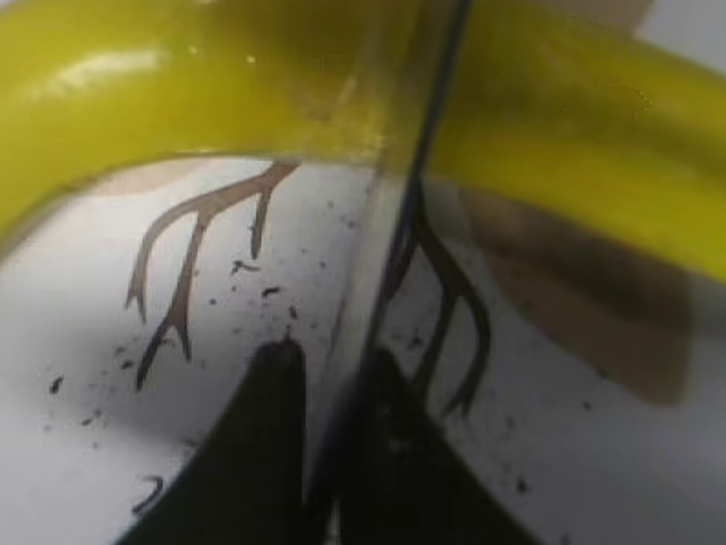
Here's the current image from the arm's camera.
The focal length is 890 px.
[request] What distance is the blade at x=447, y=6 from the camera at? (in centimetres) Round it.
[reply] Approximately 14 cm.
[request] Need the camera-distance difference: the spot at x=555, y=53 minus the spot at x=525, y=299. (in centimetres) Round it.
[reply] Approximately -4 cm.
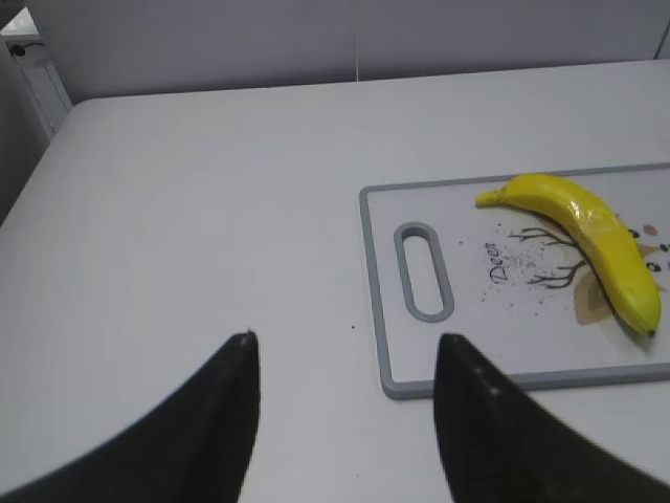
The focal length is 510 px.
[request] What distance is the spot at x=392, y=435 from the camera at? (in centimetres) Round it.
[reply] Approximately 36 cm.
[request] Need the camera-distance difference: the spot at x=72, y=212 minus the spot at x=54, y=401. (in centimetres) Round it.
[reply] Approximately 15 cm.
